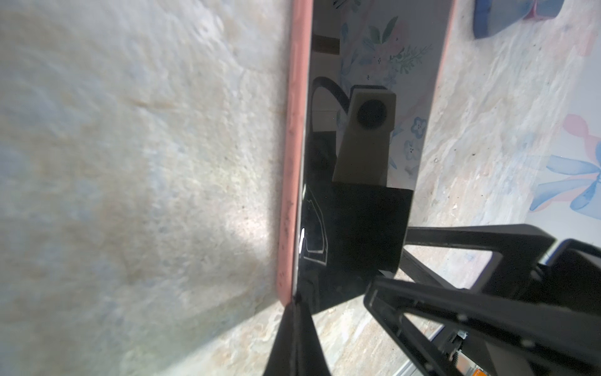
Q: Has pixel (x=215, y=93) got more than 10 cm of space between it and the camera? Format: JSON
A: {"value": false}
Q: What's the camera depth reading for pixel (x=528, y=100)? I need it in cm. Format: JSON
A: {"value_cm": 22.7}
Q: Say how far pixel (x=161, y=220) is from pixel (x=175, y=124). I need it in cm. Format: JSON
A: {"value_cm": 2.8}
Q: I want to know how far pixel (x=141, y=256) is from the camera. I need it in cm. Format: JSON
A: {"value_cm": 6.6}
